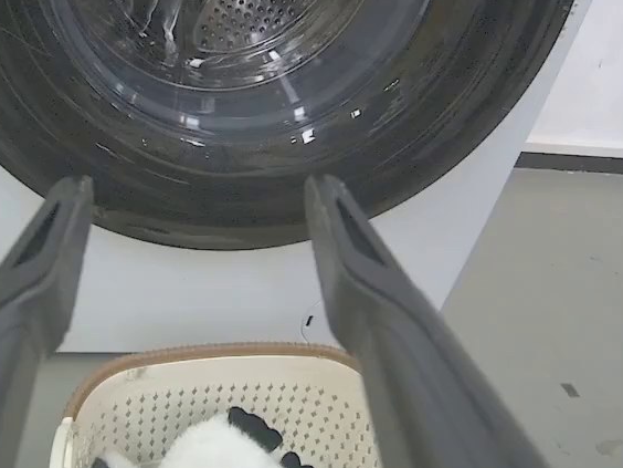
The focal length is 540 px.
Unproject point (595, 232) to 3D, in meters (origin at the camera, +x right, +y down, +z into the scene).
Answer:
(0.533, -0.006, 1.139)

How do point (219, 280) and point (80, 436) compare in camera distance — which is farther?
point (219, 280)

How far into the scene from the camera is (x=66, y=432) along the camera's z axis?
1.335ft

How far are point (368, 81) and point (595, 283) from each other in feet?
2.31

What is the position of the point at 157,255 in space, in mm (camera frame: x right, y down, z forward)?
(-157, 23, 542)

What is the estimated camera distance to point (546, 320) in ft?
3.00

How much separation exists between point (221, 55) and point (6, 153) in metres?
0.20

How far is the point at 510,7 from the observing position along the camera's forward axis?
0.43m

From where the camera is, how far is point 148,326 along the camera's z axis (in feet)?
1.99

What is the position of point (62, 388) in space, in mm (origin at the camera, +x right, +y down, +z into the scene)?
(-282, 179, 601)

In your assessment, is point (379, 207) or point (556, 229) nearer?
point (379, 207)

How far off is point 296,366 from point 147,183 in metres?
0.23

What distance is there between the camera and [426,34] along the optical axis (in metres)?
0.47

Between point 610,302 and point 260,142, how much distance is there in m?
0.74

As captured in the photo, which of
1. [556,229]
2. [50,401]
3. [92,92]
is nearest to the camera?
[92,92]

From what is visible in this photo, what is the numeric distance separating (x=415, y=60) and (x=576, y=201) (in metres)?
0.87

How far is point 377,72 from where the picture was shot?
48.8cm

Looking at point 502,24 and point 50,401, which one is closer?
point 502,24

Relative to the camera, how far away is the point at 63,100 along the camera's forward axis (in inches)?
15.87

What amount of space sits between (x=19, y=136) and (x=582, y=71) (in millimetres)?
1116

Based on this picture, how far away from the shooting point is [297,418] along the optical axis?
587 mm

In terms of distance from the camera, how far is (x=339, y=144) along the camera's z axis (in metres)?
0.50

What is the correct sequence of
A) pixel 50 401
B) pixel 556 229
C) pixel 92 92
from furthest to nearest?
pixel 556 229
pixel 50 401
pixel 92 92
